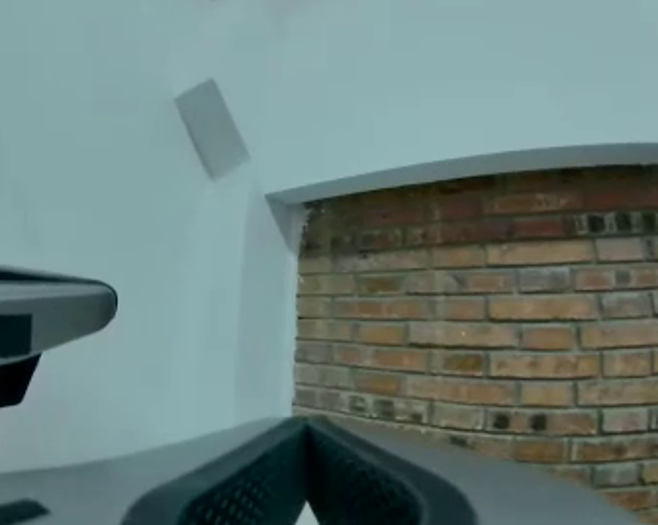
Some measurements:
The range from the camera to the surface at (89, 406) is 41.9 centimeters.
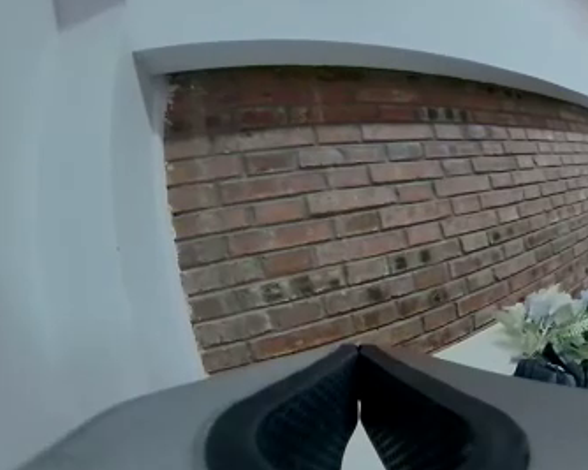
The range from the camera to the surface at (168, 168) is 58.6 centimeters.
